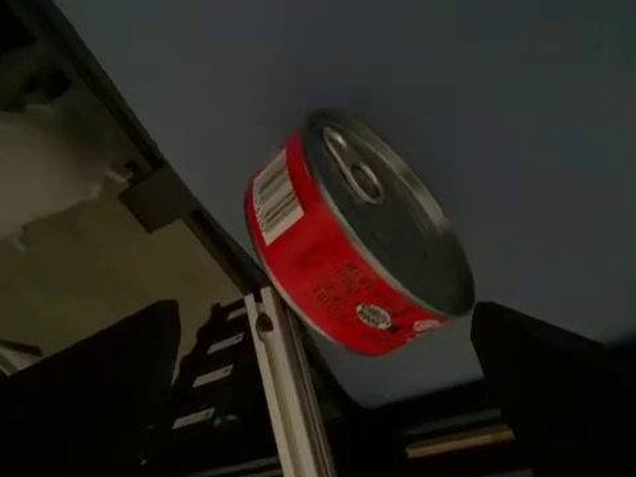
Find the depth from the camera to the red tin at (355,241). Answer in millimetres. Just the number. 117
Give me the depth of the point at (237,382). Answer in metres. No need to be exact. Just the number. 0.36
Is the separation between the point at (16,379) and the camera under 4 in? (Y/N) Y
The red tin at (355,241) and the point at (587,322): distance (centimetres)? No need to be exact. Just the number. 15
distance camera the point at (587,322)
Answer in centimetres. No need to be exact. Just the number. 20
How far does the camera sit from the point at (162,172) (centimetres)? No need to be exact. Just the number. 19
